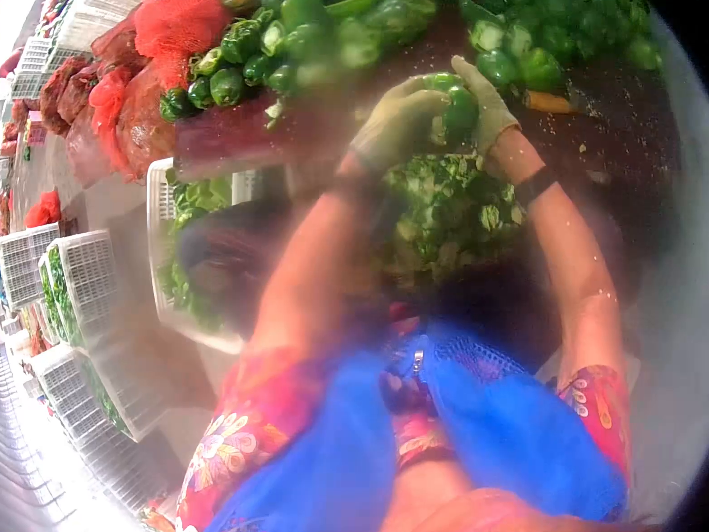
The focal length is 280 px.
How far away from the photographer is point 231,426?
168 mm

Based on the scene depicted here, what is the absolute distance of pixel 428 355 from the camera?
0.264 metres

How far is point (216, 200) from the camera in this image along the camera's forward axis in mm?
616

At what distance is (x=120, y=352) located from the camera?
85.5cm

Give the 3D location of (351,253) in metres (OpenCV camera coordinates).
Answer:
(-0.003, -0.012, 0.279)

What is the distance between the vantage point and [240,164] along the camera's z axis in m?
0.461

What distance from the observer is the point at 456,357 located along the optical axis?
0.859 ft

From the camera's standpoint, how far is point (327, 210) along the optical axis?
0.303 meters

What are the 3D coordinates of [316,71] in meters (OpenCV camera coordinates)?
(-0.053, -0.322, 0.374)

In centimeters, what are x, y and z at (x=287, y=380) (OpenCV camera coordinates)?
(-5.5, 9.6, 21.4)

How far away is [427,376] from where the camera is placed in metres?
0.231

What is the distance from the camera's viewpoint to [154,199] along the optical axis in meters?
0.632
